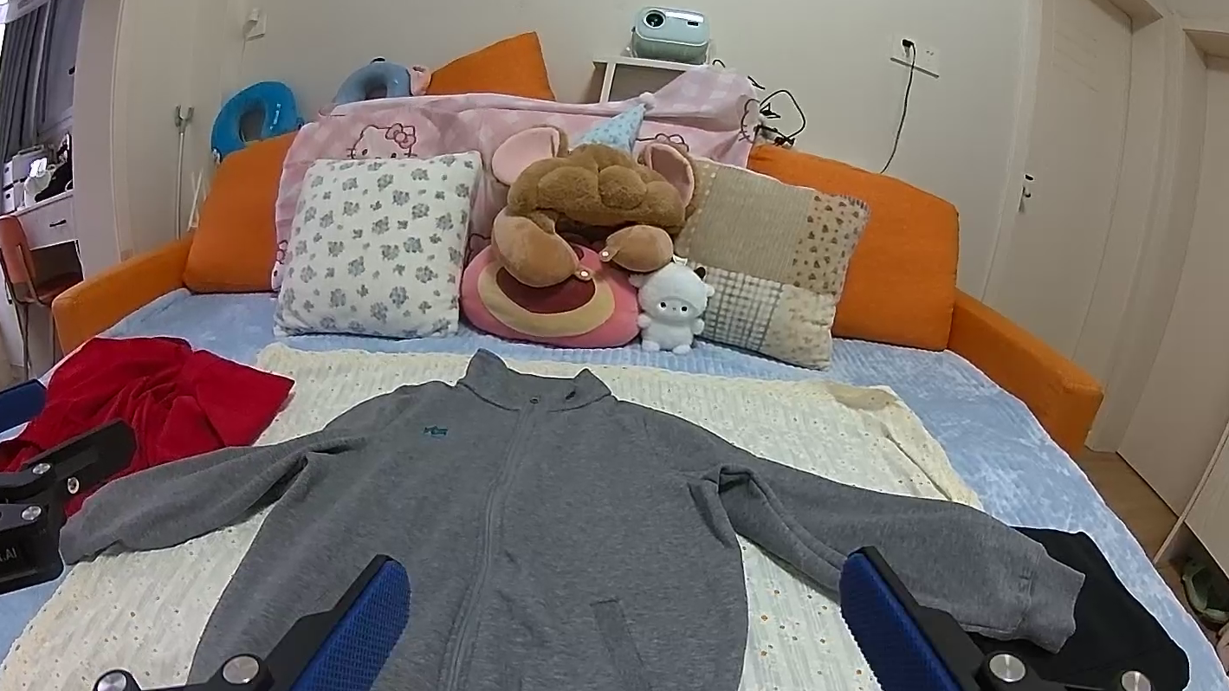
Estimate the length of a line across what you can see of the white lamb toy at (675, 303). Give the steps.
True size ~ 16.8 cm
Edges: (668, 264), (685, 352)
Apparent size = sqrt((685 - 668)**2 + (352 - 264)**2) = 90 px
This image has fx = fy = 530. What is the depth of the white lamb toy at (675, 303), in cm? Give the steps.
Depth = focal length * true size / apparent size = 530 * 16.8 / 90 = 98.9 cm
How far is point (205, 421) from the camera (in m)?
0.548
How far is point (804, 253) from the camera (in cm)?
91.8
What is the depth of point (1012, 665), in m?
0.061
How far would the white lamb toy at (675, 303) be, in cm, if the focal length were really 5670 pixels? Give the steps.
Depth = focal length * true size / apparent size = 5670 * 16.8 / 90 = 1058.4 cm
